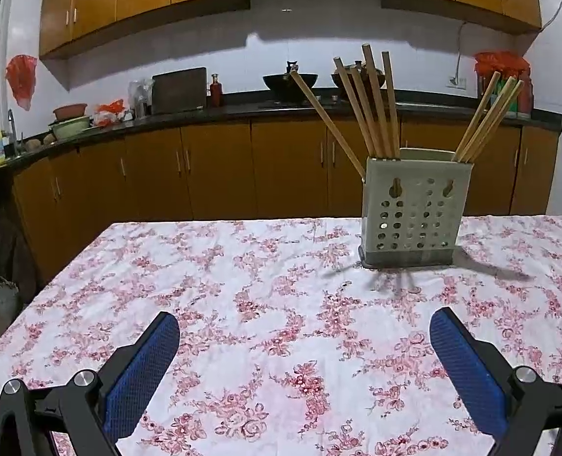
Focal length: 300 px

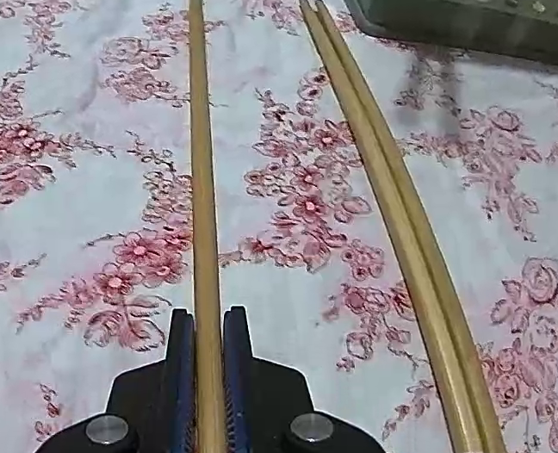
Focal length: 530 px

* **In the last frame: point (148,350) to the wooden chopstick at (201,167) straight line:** 0.06 meters
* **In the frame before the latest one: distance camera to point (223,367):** 0.24 meters
